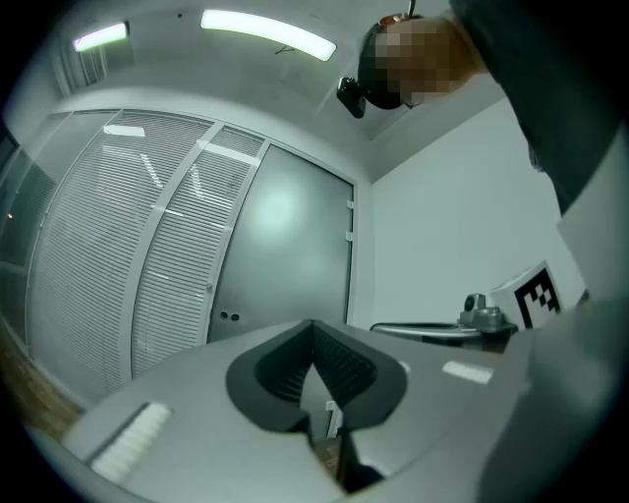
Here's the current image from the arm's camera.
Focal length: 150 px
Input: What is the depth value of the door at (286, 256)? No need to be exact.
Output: 0.91 metres
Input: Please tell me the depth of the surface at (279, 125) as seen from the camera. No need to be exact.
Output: 1.18 metres
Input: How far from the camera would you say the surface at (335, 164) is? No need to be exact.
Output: 1.39 metres
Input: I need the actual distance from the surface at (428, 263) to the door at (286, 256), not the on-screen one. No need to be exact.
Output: 0.92 metres
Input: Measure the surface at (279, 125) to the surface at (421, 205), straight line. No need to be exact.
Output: 1.47 metres
